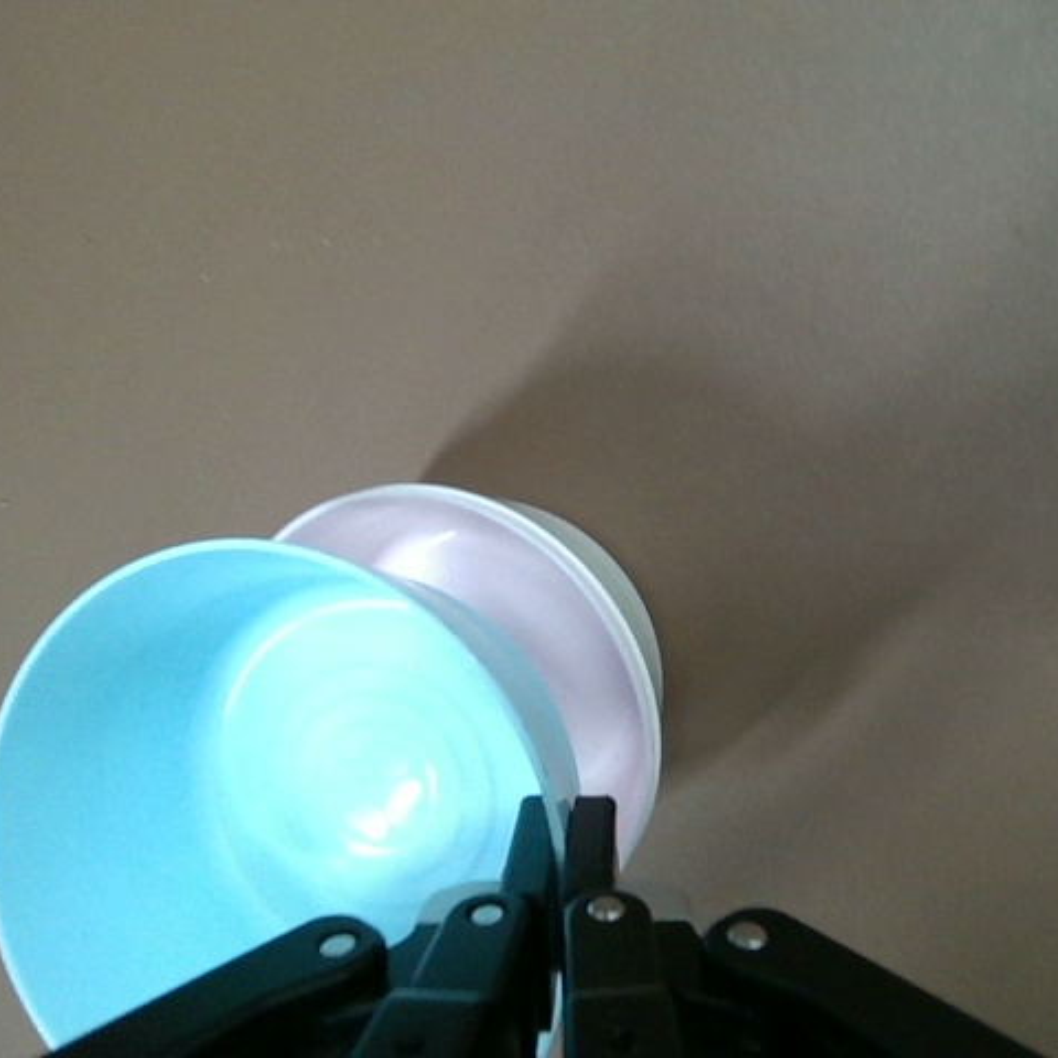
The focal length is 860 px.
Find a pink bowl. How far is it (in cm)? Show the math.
Location: (554, 629)
Endpoints: (381, 487), (660, 750)
Apparent span = √((660 − 381)² + (750 − 487)²) = 383 px
True span ≈ 10.3 cm
Distance = focal length × true span / apparent span = 860 × 10.3 / 383 = 23.1 cm
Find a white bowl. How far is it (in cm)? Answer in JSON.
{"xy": [616, 591], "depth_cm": 22.7}
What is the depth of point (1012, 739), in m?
0.207
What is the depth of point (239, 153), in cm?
24.5
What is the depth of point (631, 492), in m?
0.228
